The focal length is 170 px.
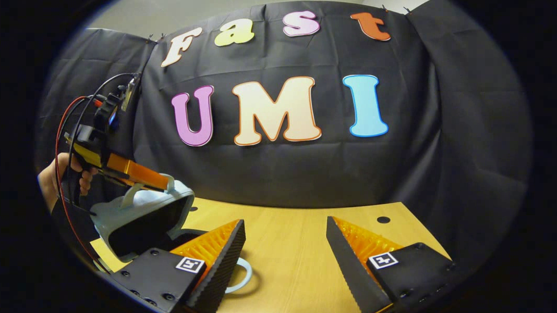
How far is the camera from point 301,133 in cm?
68.5

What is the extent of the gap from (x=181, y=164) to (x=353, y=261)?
92.0cm

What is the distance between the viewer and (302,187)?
0.720 meters

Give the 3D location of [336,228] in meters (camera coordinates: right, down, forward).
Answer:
(0.050, 0.073, 0.128)

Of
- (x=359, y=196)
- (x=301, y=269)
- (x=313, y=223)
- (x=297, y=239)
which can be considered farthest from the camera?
(x=359, y=196)

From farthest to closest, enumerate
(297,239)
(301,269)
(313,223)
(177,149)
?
(177,149) → (313,223) → (297,239) → (301,269)

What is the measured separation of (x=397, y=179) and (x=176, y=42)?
1.649m

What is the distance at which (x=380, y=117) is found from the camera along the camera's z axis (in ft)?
2.023

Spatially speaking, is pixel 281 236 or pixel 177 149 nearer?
pixel 281 236

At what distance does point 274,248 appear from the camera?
1.541ft

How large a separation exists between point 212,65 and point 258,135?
1.641 feet

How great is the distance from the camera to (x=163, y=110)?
76.1 centimetres

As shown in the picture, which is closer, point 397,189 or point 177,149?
point 397,189

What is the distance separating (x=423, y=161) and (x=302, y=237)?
706 millimetres

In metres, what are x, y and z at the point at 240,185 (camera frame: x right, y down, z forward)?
(-0.179, 0.158, 0.768)

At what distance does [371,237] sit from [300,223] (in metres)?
0.563

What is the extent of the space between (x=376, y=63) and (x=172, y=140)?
3.764ft

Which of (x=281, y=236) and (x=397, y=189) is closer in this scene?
(x=281, y=236)

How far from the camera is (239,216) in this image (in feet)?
2.230

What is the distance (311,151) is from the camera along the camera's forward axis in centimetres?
68.8

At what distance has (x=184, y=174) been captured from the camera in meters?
0.806

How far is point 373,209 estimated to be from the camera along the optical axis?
0.640 meters

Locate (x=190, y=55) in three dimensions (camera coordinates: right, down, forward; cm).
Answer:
(-52.9, -66.2, 71.0)
